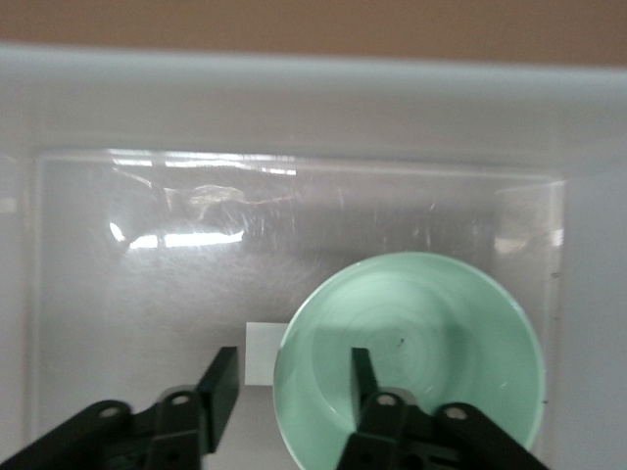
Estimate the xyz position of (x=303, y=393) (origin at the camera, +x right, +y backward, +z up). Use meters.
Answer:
(-0.007, -0.202, -0.082)

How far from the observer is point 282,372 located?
0.604 ft

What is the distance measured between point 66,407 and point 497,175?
0.272m

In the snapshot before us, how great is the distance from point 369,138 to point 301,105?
0.048 m

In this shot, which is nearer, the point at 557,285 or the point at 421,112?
the point at 421,112

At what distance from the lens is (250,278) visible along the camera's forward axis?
210 millimetres

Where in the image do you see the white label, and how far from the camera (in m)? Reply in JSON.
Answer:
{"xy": [257, 345], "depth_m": 0.210}

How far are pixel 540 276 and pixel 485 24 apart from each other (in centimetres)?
14.5

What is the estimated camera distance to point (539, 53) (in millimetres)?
212

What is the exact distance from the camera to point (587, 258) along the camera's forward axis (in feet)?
0.665

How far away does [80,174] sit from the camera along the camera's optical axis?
207mm

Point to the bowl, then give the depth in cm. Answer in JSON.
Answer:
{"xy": [431, 352], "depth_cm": 21.1}

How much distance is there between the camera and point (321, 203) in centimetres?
21.0

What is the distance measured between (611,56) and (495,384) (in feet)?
0.632

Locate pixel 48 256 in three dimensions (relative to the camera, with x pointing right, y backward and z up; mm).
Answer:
(-147, -207, -9)

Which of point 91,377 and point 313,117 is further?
point 91,377

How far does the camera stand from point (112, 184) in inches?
8.15

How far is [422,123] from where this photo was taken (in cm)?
15.4

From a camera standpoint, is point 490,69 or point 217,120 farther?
point 217,120
